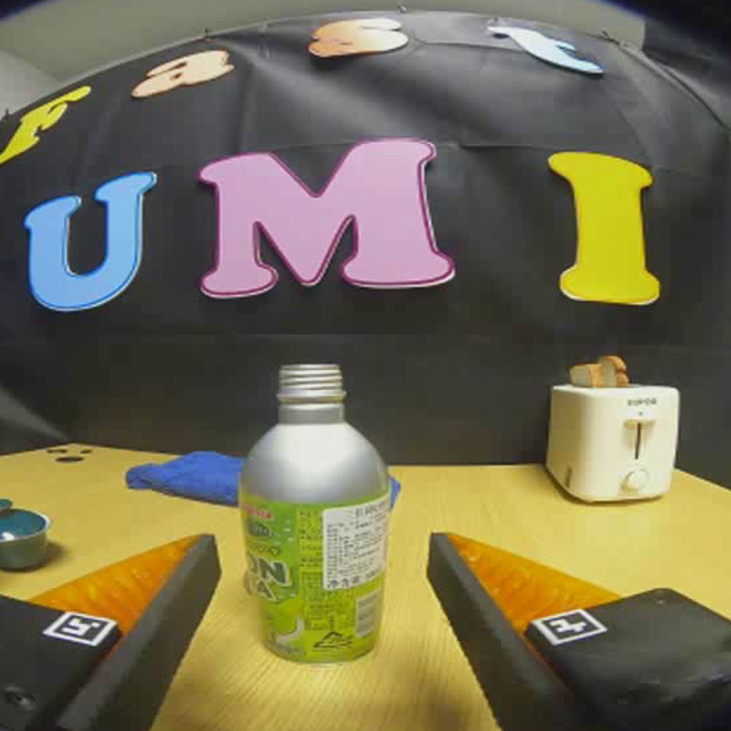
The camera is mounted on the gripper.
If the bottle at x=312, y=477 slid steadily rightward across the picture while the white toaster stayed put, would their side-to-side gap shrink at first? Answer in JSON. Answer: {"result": "yes"}
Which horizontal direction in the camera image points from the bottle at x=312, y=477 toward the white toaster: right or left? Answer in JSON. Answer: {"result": "right"}
